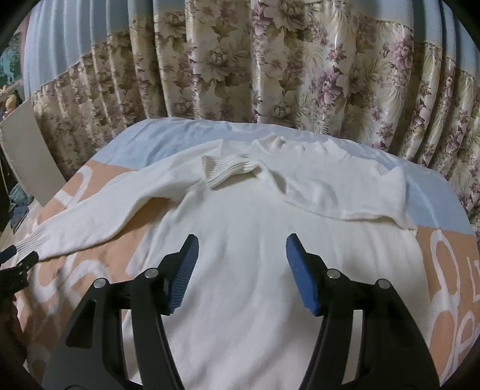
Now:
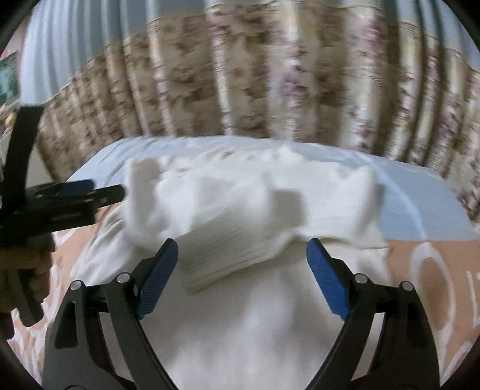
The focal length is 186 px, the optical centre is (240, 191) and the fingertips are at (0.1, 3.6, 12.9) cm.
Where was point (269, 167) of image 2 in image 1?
[322, 159]
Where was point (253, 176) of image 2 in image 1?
[310, 167]
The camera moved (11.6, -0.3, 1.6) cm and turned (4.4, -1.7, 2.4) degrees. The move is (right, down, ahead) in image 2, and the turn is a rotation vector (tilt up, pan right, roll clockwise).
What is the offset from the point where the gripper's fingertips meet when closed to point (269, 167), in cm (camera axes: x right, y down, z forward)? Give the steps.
Same point in image 1: (322, 159)
Lens distortion: too large to triangulate
Depth by eye ≈ 30.5 cm
Right of the camera ≈ 4.9 cm
Down from the camera ≈ -4.0 cm
From the fingertips = (right, down, depth) − fingertips = (4.9, -4.0, 30.5) − (0.1, 3.6, 12.9) = (4.8, -7.6, 17.6) cm
Between the fingers? no
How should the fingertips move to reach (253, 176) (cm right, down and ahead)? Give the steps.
Same point in image 1: (310, 167)
Lens distortion: too large to triangulate
Depth by eye ≈ 28.8 cm
Right of the camera = (x − centre x) × depth ÷ focal length = (253 − 240) × 28.8 ÷ 186 = 2.0 cm
Down from the camera = (y − centre y) × depth ÷ focal length = (176 − 191) × 28.8 ÷ 186 = -2.3 cm
From the fingertips = (right, down, depth) − fingertips = (2.0, -2.3, 28.8) − (0.1, 3.6, 12.9) = (1.9, -5.9, 15.9) cm
Between the fingers? no
